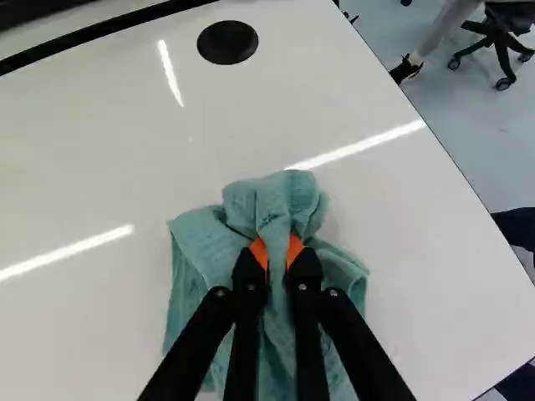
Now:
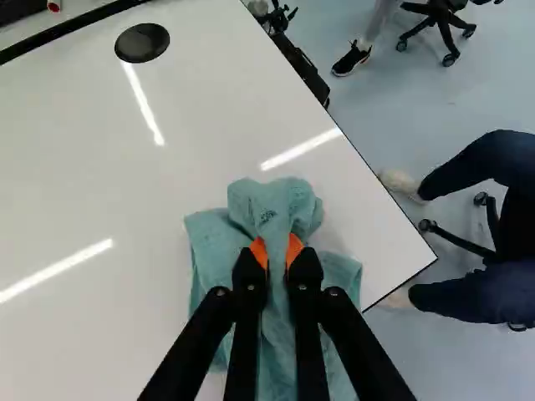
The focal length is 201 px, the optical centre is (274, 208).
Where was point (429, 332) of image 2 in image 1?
hidden
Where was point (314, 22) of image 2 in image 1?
[364, 31]
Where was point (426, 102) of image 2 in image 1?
[476, 126]
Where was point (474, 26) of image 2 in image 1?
[531, 51]
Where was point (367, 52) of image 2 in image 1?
[418, 67]
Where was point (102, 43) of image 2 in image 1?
[183, 34]
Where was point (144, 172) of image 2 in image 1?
hidden
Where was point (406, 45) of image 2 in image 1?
[459, 64]
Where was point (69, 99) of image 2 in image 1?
[148, 96]
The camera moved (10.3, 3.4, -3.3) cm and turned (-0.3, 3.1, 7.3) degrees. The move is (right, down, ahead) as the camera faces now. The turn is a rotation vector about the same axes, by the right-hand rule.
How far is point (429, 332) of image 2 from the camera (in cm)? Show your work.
In image 1: hidden, so can't triangulate
Depth ≈ 92.9 cm
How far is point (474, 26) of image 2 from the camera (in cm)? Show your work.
In image 1: (531, 51)
Lens distortion: too large to triangulate
Depth ≈ 135.1 cm
